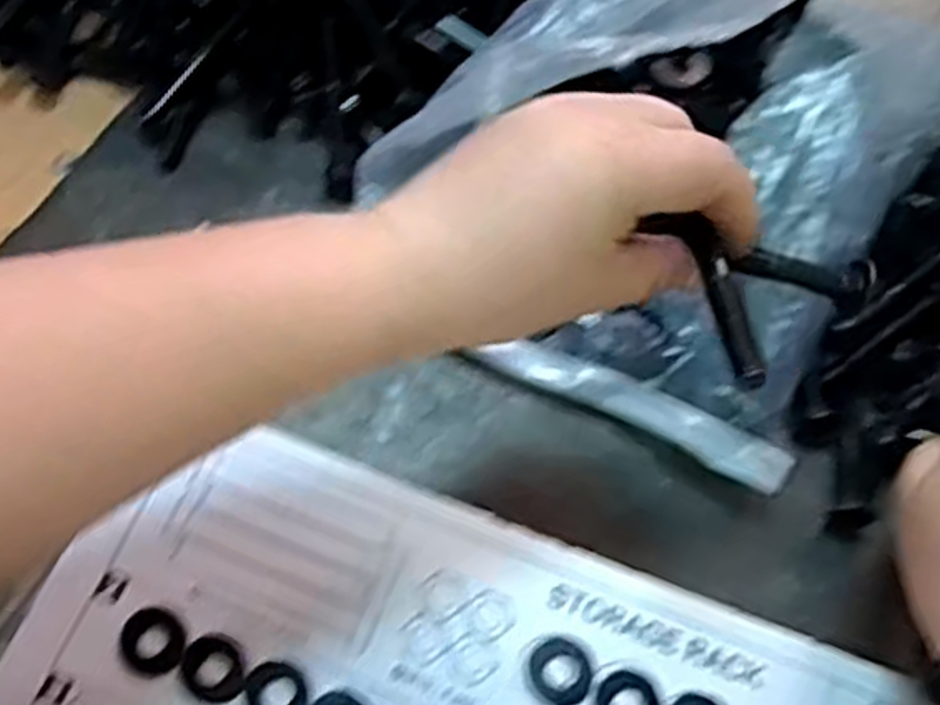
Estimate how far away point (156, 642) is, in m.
0.357
